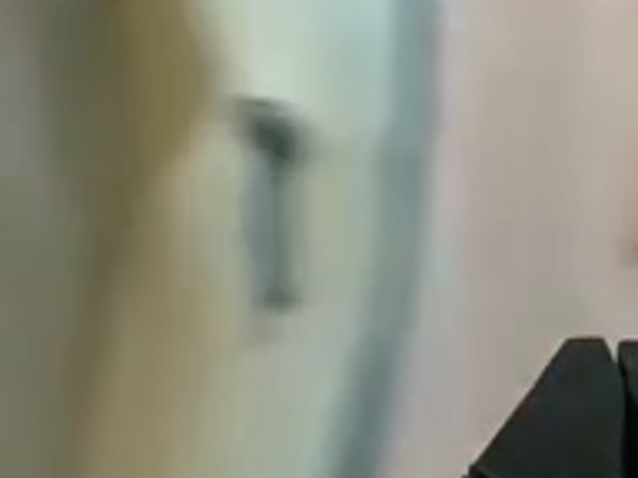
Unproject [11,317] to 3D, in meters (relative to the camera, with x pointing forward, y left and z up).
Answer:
(0.233, 0.060, -0.016)

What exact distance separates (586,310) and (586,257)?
0.043 ft

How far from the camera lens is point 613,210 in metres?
0.263

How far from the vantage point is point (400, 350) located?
0.247 m

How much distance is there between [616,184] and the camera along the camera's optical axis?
264 mm

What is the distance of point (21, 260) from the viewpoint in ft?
0.770

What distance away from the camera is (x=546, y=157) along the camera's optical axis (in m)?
0.262

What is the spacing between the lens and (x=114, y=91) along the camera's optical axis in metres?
0.244

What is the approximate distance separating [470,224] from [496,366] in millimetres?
34

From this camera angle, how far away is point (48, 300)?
0.234 metres

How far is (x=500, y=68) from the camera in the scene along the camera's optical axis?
263mm

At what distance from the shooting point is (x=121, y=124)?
24.3 centimetres

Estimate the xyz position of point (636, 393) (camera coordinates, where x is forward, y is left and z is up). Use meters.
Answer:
(0.088, -0.027, -0.013)

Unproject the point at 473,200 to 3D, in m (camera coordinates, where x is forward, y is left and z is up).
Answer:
(0.256, -0.038, 0.009)
